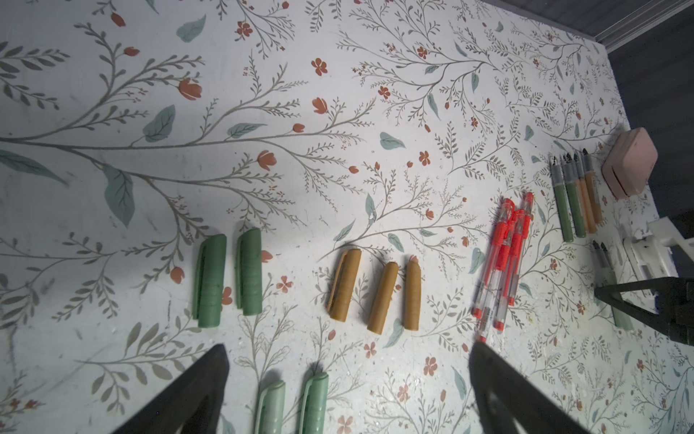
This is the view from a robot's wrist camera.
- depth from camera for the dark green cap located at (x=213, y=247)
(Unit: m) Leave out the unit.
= 0.167
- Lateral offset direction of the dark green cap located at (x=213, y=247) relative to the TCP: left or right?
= left
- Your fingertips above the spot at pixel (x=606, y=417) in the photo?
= yes
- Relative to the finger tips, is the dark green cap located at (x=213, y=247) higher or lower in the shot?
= higher
